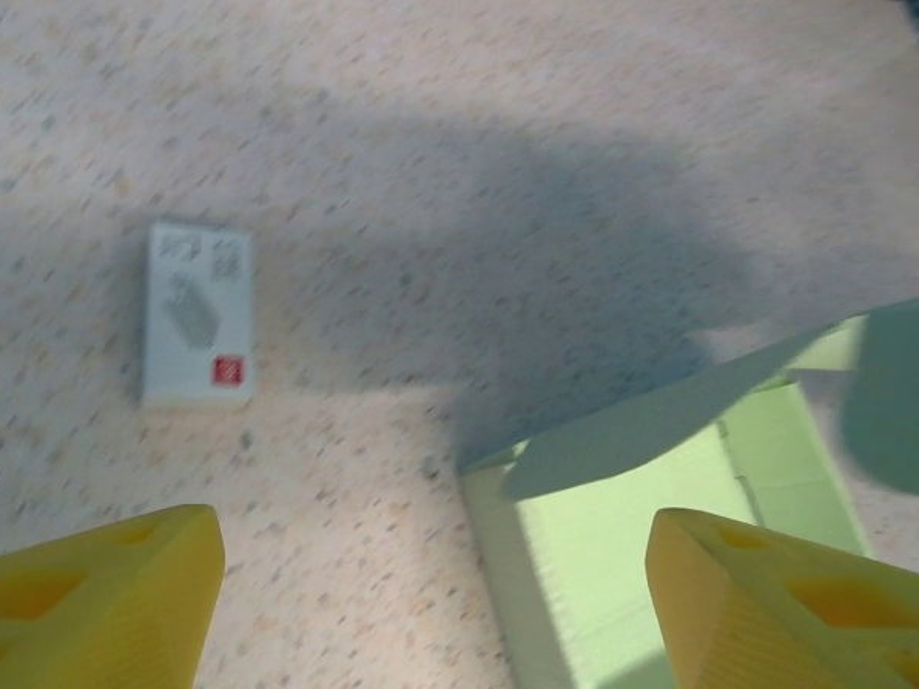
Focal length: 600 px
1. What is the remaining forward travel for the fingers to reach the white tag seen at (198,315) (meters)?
The white tag seen at (198,315) is 0.090 m ahead.
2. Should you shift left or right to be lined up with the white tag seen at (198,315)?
It's left for the white tag seen at (198,315).
